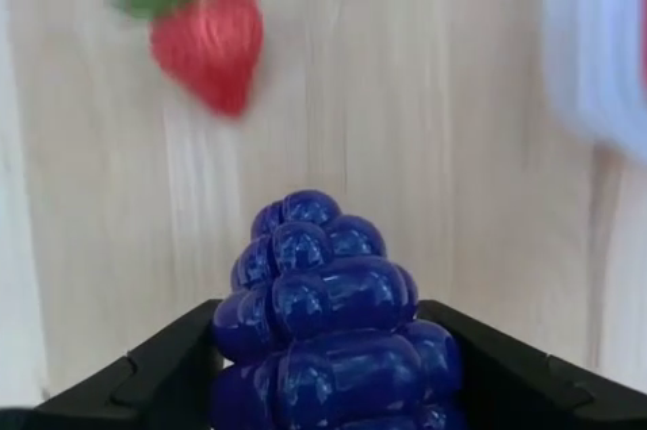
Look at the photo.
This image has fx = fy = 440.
In pixel coordinates where y counts downward from the top row, which of the red strawberry located at (206, 39) or the dark purple toy blackberry has the larger y value? -> The dark purple toy blackberry
Suppose a depth sensor's output is colored so far things are bright and near things are dark. Which of the red strawberry located at (206, 39) or the dark purple toy blackberry shows up brighter? -> The red strawberry
To crop the dark purple toy blackberry out of this picture while leaving the red strawberry located at (206, 39) in, which edge, right or left, should the crop come from? -> Right
Were the photo printed and hung upside down on a wall, which of the red strawberry located at (206, 39) or the dark purple toy blackberry would be seen nearer the ceiling? -> The dark purple toy blackberry
After a 90-degree counterclockwise rotation of the image, is the red strawberry located at (206, 39) positioned below or above the dark purple toy blackberry? -> Below
If a sensor reports each object's distance from the lens in meters, which reading would be higher, the red strawberry located at (206, 39) or the dark purple toy blackberry? -> The red strawberry
